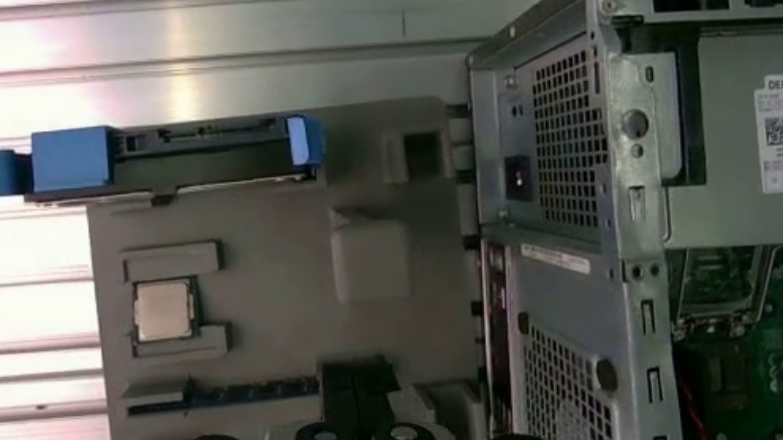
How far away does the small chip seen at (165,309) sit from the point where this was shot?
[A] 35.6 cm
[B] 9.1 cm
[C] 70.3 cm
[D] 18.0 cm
A
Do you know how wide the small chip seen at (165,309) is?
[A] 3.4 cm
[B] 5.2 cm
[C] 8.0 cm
A
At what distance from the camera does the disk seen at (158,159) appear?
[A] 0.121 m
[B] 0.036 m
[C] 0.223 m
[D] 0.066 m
C
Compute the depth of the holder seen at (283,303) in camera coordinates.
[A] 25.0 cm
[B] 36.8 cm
B
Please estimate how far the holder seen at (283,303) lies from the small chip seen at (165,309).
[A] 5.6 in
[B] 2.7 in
B
